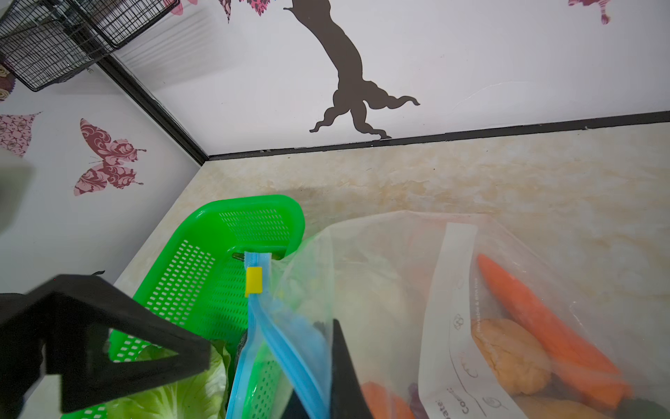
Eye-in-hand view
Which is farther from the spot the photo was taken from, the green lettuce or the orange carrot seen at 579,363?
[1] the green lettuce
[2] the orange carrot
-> [1] the green lettuce
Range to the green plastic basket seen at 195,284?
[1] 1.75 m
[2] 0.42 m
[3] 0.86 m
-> [2] 0.42 m
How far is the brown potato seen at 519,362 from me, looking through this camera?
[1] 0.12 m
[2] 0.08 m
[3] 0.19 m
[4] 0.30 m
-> [3] 0.19 m
